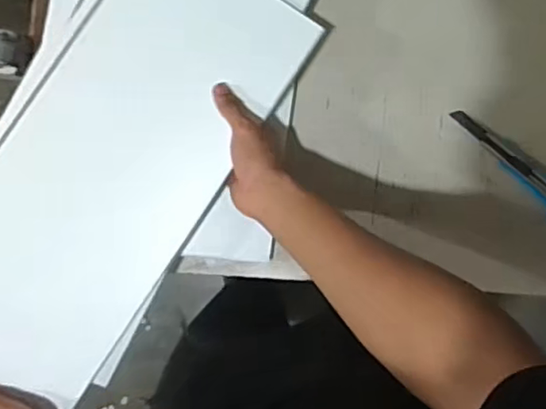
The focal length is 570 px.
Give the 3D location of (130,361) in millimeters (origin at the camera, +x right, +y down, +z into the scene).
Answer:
(-207, 243, 999)

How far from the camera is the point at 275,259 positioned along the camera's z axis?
28.91 inches

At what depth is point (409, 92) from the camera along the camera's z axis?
731mm

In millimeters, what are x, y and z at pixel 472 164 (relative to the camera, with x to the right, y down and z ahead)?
(268, -54, 724)

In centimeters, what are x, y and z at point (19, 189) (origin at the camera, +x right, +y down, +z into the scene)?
(-26.5, -2.2, 71.0)

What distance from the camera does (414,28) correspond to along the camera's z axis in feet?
2.413

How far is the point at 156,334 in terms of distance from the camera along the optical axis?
3.302 feet

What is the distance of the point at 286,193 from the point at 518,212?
347mm

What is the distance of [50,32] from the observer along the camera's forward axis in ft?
2.322

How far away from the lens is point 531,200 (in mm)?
711

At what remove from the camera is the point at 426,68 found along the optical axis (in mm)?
731

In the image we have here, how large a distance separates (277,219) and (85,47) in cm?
29.4

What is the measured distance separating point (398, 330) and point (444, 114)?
0.359 metres

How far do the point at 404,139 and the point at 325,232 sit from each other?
9.74 inches

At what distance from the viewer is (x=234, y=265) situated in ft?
2.478

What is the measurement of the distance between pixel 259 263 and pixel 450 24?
409mm

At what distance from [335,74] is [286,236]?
251 mm

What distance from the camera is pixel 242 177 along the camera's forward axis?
637 millimetres
